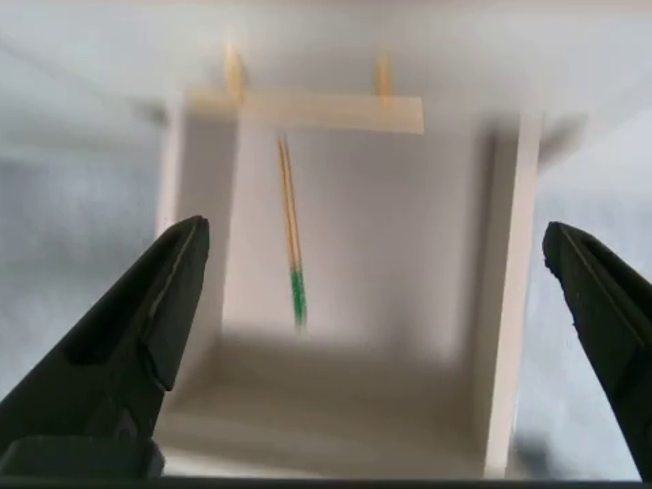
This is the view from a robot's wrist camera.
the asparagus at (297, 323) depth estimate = not in frame
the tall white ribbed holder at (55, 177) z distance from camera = not in this picture
